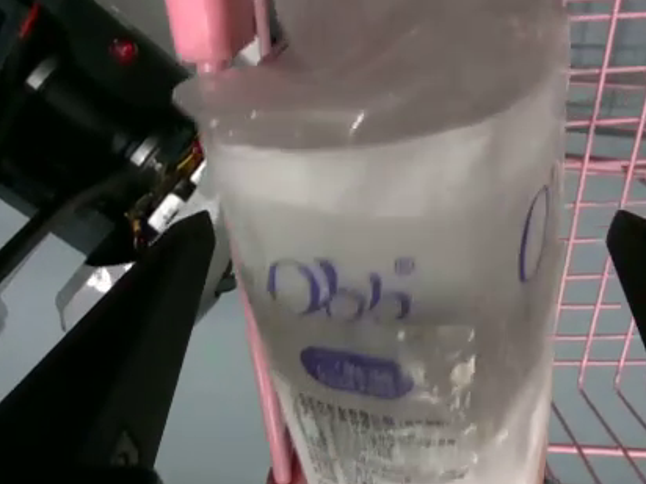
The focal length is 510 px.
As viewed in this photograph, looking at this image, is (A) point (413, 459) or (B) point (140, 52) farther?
(B) point (140, 52)

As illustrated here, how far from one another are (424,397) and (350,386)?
0.63 inches

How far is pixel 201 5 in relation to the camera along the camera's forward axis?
0.408 feet

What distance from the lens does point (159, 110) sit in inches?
26.86

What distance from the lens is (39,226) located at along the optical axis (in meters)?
0.66

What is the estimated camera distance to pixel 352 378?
0.11 metres

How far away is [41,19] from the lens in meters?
0.64

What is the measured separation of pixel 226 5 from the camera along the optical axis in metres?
0.13

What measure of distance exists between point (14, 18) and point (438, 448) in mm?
727

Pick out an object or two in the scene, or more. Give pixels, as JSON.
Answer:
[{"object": "clear plastic pack", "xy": [394, 279]}]

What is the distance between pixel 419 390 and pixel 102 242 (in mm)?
845

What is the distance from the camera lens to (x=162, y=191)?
79.4 cm

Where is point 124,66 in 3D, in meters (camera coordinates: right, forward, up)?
(-0.237, 0.644, 0.211)

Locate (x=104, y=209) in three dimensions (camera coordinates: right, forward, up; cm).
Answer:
(-34.3, 84.6, 5.2)

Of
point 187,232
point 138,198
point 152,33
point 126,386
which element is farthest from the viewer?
point 138,198

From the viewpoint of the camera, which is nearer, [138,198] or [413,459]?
[413,459]

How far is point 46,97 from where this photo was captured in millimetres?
690
